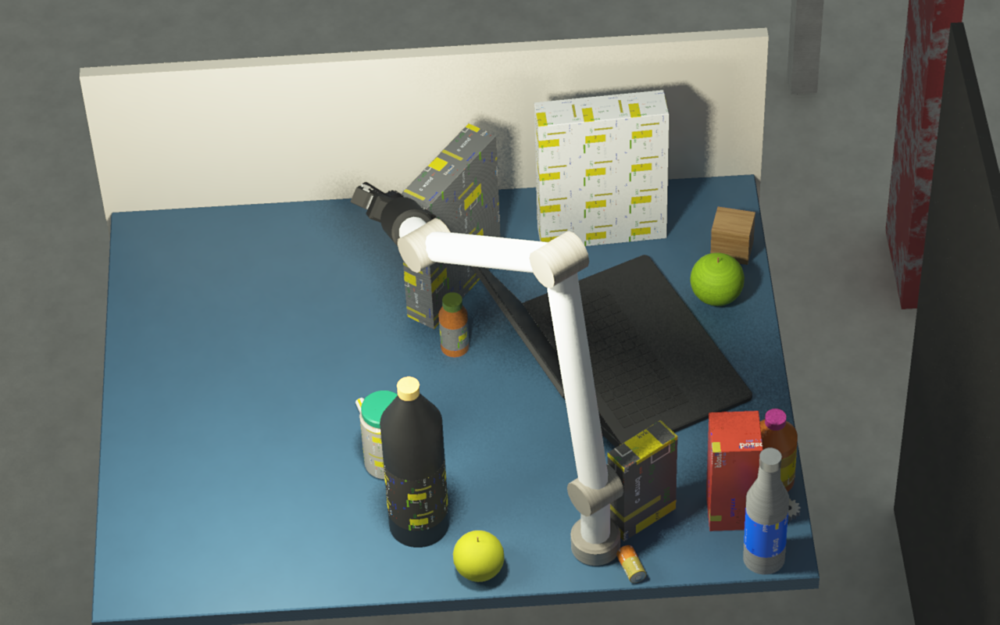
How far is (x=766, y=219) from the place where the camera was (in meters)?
5.906

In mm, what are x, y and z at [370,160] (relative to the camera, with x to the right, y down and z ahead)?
(-206, -242, 4617)

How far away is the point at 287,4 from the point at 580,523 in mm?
2515

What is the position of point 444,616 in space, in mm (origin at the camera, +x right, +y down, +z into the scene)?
(-102, 552, 5262)

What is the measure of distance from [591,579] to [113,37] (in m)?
2.585

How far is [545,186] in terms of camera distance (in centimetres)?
448.1

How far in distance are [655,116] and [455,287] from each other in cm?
41.1

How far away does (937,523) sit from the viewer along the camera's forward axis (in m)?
4.899

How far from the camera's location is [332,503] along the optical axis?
425.8cm

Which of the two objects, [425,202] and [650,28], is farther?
[650,28]

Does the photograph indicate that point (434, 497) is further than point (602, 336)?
No

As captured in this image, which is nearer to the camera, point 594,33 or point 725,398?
point 725,398

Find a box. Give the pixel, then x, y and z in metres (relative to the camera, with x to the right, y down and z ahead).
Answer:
(731, 466), at (0.328, 0.218, 4.093)

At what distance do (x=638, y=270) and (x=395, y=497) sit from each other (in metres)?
0.641

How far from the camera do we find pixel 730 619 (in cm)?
523.9

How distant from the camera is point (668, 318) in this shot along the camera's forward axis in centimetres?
446.8

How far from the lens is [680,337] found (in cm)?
444.0

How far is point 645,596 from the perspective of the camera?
13.631 feet
